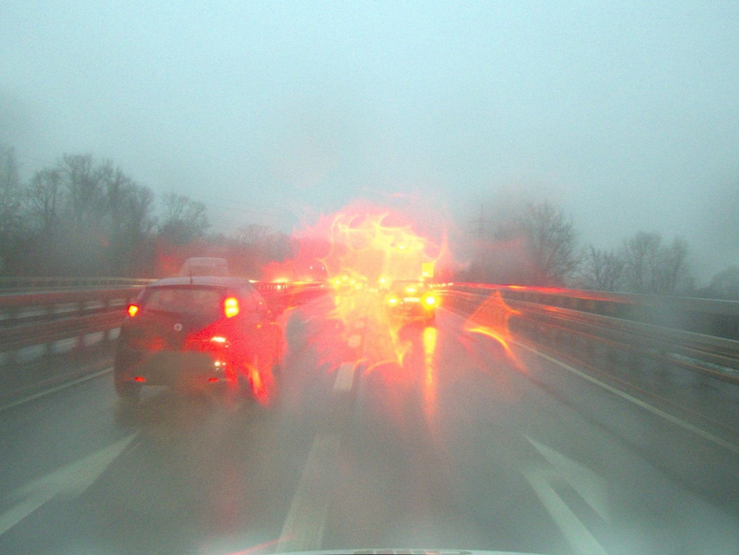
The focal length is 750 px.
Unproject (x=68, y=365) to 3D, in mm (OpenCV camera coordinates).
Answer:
(-2988, 826, 7431)

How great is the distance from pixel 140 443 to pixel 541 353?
382 inches

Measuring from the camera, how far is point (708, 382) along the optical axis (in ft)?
33.1

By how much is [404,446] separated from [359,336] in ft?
38.6

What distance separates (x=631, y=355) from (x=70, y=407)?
30.8 ft

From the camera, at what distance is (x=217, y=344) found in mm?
7602

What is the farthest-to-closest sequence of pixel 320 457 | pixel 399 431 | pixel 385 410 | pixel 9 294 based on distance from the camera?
pixel 9 294
pixel 385 410
pixel 399 431
pixel 320 457

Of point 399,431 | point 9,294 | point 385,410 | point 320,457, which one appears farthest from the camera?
point 9,294

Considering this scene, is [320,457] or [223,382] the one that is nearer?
[320,457]

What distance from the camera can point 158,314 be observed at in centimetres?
758

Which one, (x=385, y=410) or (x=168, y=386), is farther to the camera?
(x=385, y=410)

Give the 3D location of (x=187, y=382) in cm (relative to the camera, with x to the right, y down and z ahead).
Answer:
(-184, 101, 752)

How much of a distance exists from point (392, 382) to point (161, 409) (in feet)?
13.1

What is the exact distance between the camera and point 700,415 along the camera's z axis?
811 centimetres

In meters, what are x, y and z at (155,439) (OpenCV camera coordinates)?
(-2.10, 1.51, 7.33)

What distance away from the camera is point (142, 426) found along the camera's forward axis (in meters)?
7.36

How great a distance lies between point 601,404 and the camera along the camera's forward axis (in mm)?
9168

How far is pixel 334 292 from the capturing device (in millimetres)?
65470

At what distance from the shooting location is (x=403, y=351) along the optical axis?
24.1m

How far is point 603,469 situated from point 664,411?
3.05 metres

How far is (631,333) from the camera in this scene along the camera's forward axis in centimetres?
1197

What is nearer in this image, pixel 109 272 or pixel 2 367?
pixel 109 272

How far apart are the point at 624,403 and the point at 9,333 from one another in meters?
8.31
